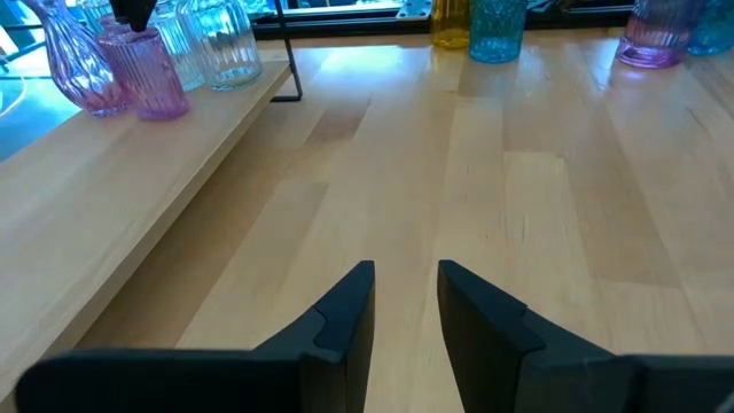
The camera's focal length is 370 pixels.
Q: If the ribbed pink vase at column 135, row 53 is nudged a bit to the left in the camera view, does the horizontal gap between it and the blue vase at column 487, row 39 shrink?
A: No.
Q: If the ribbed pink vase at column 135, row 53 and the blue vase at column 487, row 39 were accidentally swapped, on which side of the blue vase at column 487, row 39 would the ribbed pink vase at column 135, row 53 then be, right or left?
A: Right.
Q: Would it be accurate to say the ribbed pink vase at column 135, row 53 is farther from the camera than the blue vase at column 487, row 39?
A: No.
